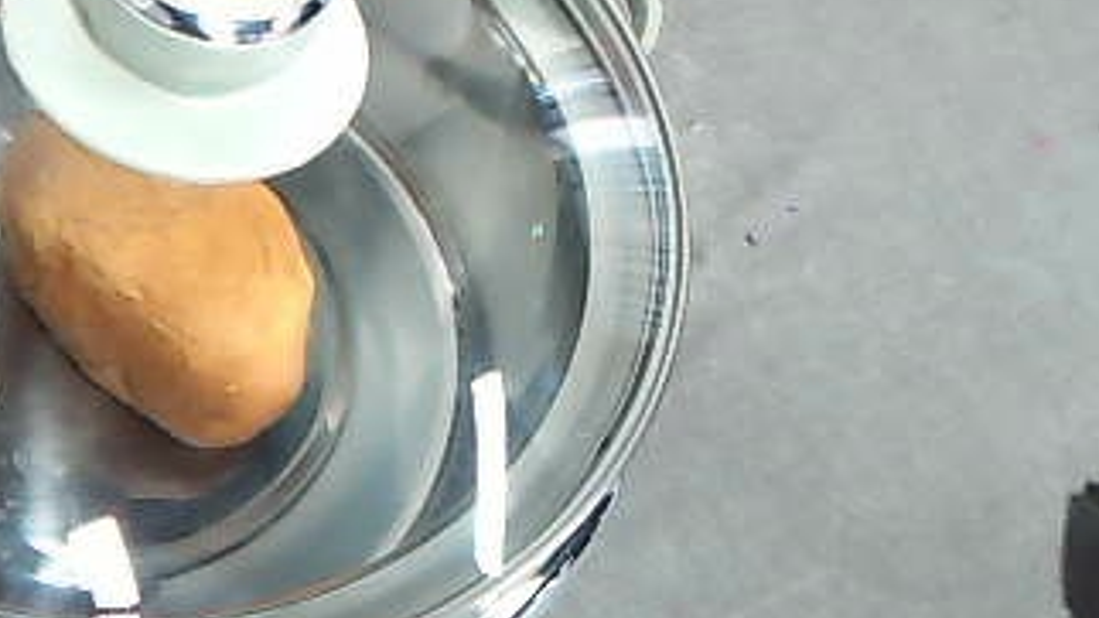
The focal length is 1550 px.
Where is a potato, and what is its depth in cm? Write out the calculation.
Position in the image: (172, 285)
Edge pixels: (4, 246), (305, 339)
Apparent span = sqrt((305 - 4)**2 + (339 - 246)**2) = 315 px
True span ~ 7.5 cm
Distance from the camera = focal length * true span / apparent span = 1550 * 7.5 / 315 = 36.9 cm
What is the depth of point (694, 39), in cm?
60.5
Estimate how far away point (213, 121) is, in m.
0.292
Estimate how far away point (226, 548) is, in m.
0.394
